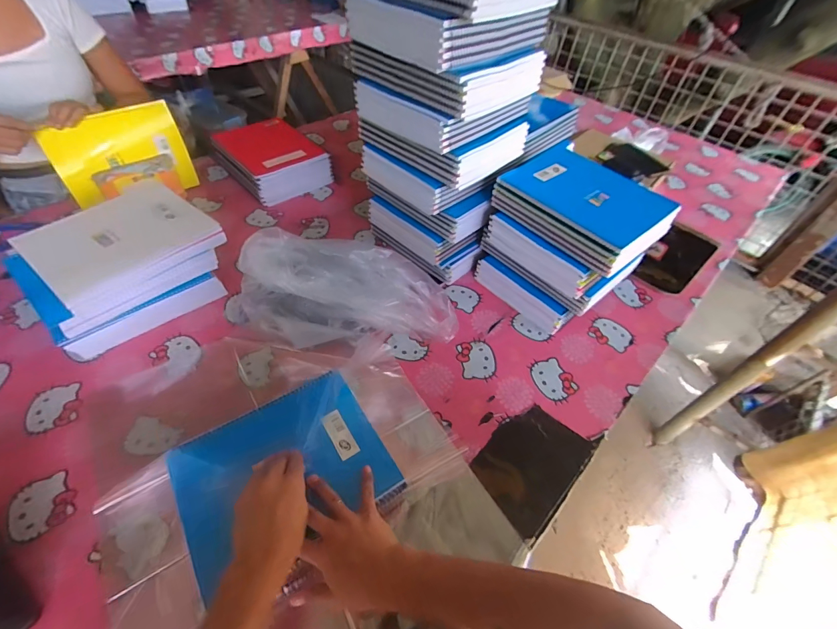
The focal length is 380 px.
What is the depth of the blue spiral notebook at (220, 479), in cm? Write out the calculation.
Opposite edges: (183, 533), (371, 423)
Actual span ≈ 28.1 cm
Span in pixels = sqrt((371 - 183)^2 + (533 - 423)^2) = 218 px
Depth = focal length * actual span / span in pixels = 380 * 28.1 / 218 = 49.0 cm
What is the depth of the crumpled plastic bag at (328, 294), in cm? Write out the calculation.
Opposite edges: (241, 282), (456, 317)
Actual span ≈ 37.6 cm
Span in pixels = sqrt((456 - 241)^2 + (317 - 282)^2) = 218 px
Depth = focal length * actual span / span in pixels = 380 * 37.6 / 218 = 65.5 cm
